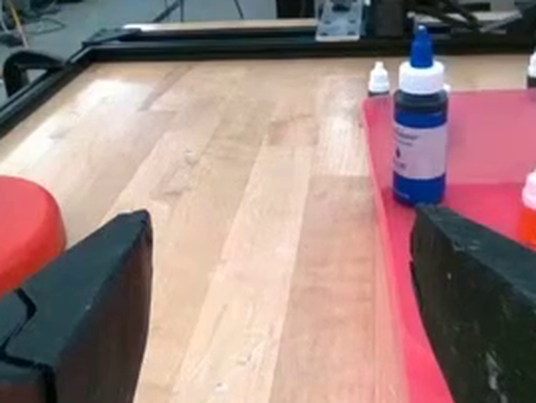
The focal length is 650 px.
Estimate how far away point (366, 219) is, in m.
0.426
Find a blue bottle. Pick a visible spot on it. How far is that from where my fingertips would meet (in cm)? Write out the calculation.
Where the fingertips would meet: pixel (277, 224), depth ≈ 11.0 cm
Blue bottle: pixel (421, 122), depth ≈ 41.0 cm
Ahead = object depth - fingertip depth = 41.0 - 11.0 = 30.0 cm
Right of the fingertips ≈ 12.0 cm
Down from the fingertips ≈ -1.2 cm
Straight-line distance = √(ahead² + right² + down²) = √(30.0² + 12.0² + (-1.2)²) = 32.3 cm
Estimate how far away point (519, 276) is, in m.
0.076
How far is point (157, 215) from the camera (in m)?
0.457
